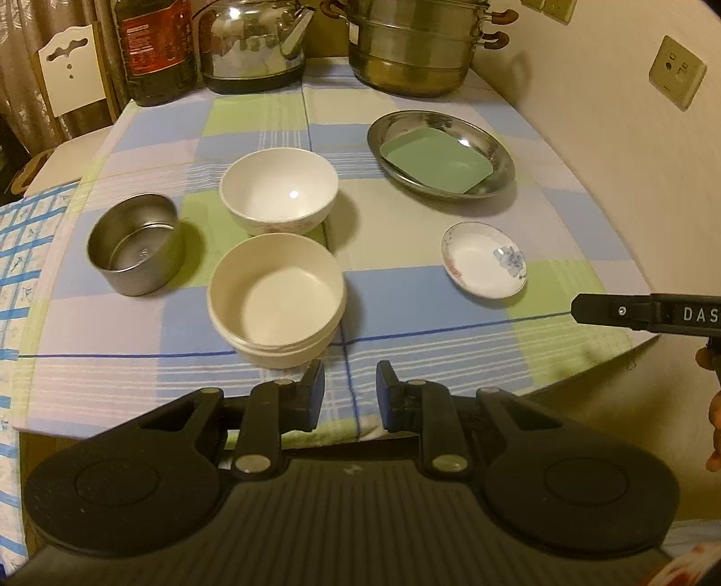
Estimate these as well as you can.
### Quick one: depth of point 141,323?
28.9 centimeters.

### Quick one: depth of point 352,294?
33.0 centimeters.

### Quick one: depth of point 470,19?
43.4 centimeters.

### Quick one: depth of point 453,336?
31.0 centimeters.

